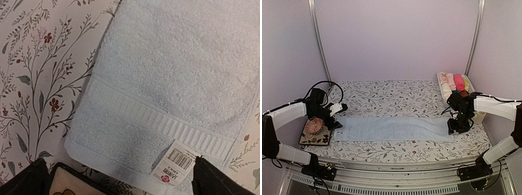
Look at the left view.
Operator: how far is the label seen at column 176, row 163 off the gripper centerline, left or right? Give it in cm. Tell me briefly.
Robot: About 5.8 centimetres to the right, I think.
Operator: The label seen at column 176, row 163: how far in front of the fingers, along the direction the hand points? Give it in cm. Tell me briefly.
Robot: About 4.9 centimetres, forward only.
